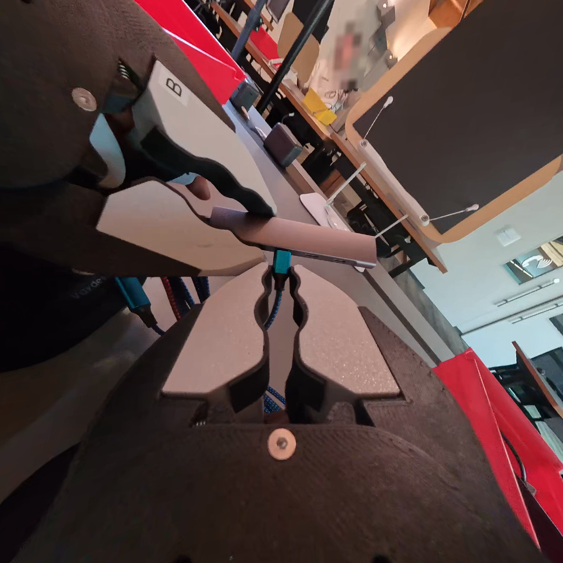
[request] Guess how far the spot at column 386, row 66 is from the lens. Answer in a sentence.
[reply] In this image, the depth of the spot at column 386, row 66 is roughly 489.9 cm.
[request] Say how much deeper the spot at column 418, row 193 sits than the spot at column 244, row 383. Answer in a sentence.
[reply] The difference in camera distance, the spot at column 418, row 193 minus the spot at column 244, row 383, is 39.5 cm.
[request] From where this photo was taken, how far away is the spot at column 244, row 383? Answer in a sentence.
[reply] In this image, the depth of the spot at column 244, row 383 is roughly 6.8 cm.
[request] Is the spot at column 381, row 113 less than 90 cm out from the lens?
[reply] Yes.
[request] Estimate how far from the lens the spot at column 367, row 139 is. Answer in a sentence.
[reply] The spot at column 367, row 139 has a depth from the camera of 47.3 cm.
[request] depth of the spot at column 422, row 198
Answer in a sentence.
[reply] The spot at column 422, row 198 is at a depth of 46.3 cm.
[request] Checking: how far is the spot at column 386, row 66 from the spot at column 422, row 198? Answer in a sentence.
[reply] Between the spot at column 386, row 66 and the spot at column 422, row 198, the distance is 646.6 cm.
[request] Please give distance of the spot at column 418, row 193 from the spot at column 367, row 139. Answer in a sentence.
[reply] The spot at column 418, row 193 and the spot at column 367, row 139 sit about 14.8 cm from each other.
